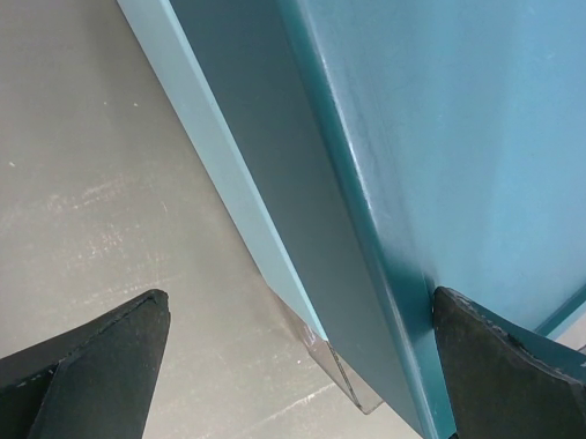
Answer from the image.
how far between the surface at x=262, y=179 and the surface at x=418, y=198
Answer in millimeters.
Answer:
Estimated: 71 millimeters.
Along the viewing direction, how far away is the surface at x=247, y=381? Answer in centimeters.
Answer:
The surface at x=247, y=381 sits about 33.4 centimeters away.
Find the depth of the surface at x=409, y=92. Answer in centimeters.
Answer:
The camera is 11.3 centimeters from the surface at x=409, y=92.
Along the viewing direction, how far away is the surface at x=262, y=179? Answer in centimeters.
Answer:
Approximately 17.8 centimeters.
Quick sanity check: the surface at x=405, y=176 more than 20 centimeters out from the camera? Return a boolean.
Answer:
False
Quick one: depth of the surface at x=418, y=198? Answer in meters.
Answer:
Somewhere near 0.126 meters.
